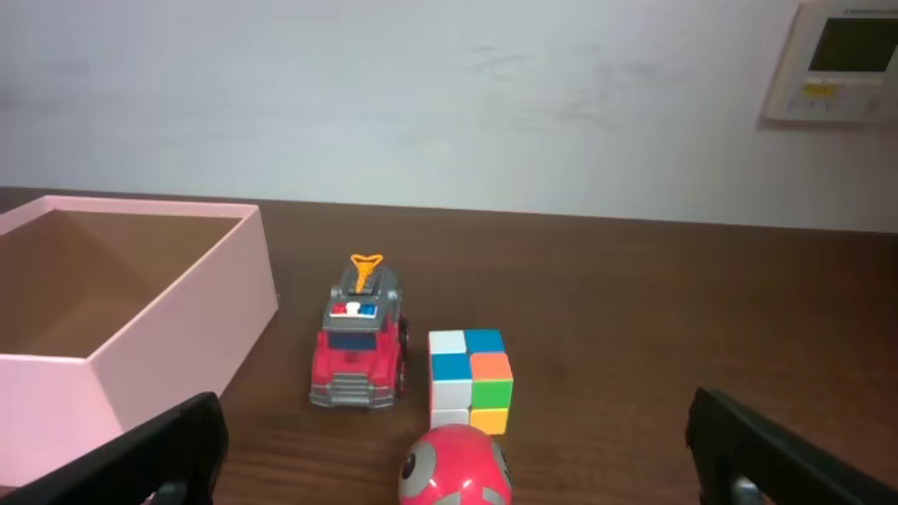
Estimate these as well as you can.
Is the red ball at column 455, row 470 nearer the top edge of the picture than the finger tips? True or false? false
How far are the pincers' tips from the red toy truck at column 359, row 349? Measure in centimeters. 21.9 centimeters
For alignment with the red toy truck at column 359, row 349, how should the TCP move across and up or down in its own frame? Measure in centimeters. left: 5.8 centimeters and down: 11.6 centimeters
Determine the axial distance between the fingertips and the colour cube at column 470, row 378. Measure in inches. 5.9 inches
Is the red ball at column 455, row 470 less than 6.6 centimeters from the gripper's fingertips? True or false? false
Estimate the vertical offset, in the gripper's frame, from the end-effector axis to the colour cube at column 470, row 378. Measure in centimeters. down: 11.5 centimeters
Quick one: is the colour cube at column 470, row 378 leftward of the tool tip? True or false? false
